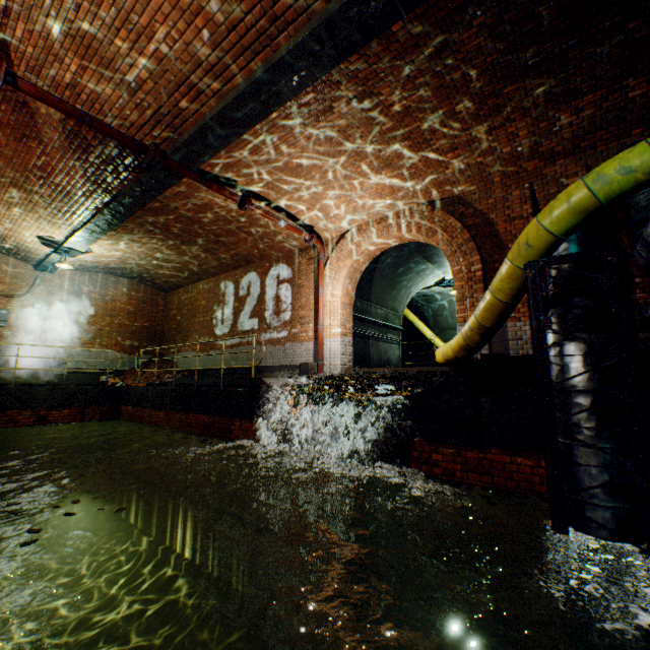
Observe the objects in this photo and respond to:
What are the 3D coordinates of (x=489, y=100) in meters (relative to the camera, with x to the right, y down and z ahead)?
(2.71, -3.72, 5.37)

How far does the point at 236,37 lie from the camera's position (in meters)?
4.17

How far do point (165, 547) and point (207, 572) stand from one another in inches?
75.8

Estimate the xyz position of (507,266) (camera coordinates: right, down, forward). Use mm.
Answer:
(2250, -721, 4012)

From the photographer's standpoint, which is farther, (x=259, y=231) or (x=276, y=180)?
(x=259, y=231)

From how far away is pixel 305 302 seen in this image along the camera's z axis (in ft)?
33.1

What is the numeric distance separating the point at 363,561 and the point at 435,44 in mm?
7924

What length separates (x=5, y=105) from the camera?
550cm

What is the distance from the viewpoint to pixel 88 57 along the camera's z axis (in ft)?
15.2

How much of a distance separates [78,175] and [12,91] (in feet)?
6.33

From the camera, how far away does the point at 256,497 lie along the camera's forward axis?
7090 millimetres

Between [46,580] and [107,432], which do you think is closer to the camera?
[46,580]

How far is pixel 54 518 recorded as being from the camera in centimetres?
1024

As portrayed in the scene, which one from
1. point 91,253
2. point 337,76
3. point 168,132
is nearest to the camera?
point 337,76

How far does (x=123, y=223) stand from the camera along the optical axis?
8992 millimetres

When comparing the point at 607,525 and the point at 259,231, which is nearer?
the point at 607,525

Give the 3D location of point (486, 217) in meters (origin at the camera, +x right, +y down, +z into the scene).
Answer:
(3.52, -2.33, 7.06)

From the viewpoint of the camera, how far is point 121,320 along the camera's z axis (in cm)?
1438

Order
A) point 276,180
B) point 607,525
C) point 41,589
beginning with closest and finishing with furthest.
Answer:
1. point 607,525
2. point 276,180
3. point 41,589

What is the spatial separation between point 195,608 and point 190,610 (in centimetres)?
11

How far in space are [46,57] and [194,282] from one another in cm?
1001

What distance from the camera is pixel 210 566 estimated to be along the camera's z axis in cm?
771

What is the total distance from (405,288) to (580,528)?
10.8 m
